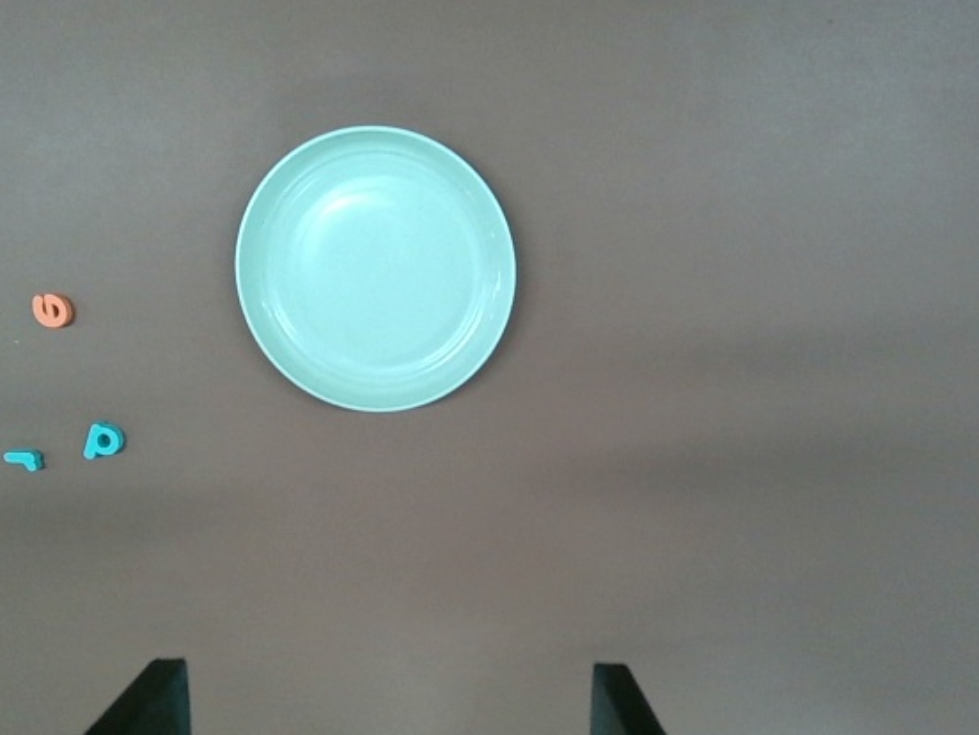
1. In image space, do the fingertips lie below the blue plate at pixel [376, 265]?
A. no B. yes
B.
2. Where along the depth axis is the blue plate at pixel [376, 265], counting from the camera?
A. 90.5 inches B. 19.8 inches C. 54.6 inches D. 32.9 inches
B.
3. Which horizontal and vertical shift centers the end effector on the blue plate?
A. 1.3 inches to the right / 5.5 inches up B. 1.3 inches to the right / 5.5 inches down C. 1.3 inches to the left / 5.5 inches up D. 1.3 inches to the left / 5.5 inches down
C.
